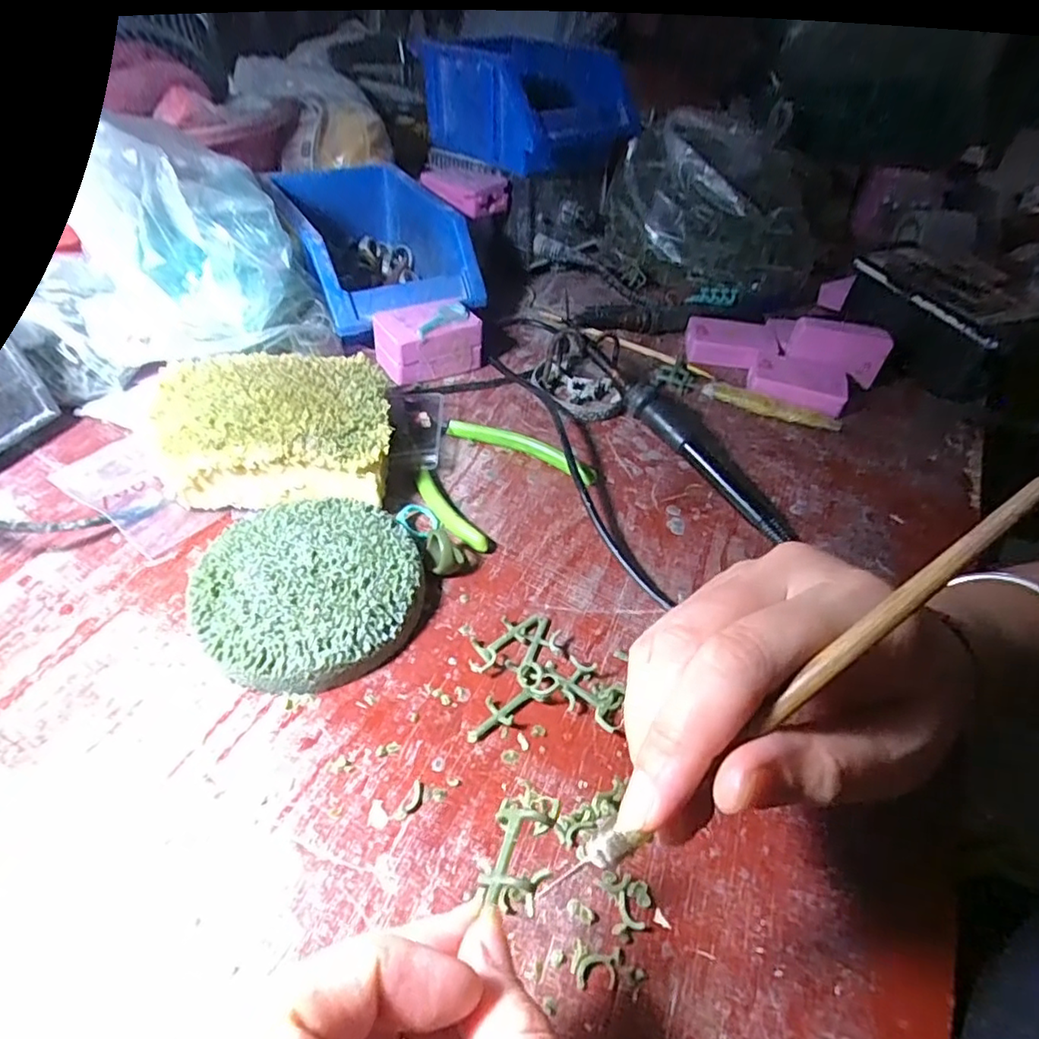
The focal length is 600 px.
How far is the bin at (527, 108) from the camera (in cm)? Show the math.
Edges: (426, 114), (637, 110)
True size ≈ 18.3 cm
Size in the image = √((637 − 426)² + (114 − 110)²) = 211 px
Depth = focal length × true size ÷ size in the image = 600 × 18.3 ÷ 211 = 52.0 cm
